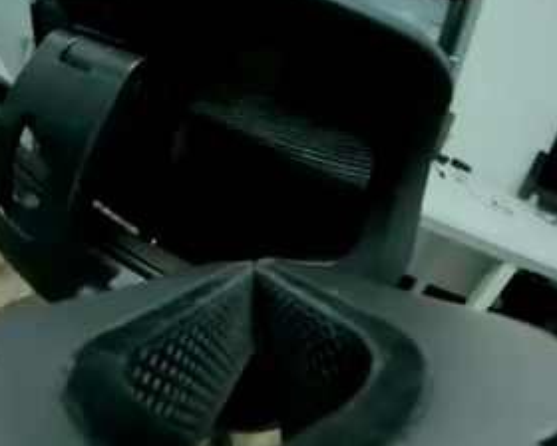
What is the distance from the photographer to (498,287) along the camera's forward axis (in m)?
0.976

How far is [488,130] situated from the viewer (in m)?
1.300

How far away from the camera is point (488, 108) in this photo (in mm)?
1253

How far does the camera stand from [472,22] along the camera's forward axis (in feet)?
3.742

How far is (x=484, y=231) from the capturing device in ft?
3.029

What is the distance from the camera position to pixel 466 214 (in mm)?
998

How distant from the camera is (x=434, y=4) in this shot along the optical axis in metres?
1.379
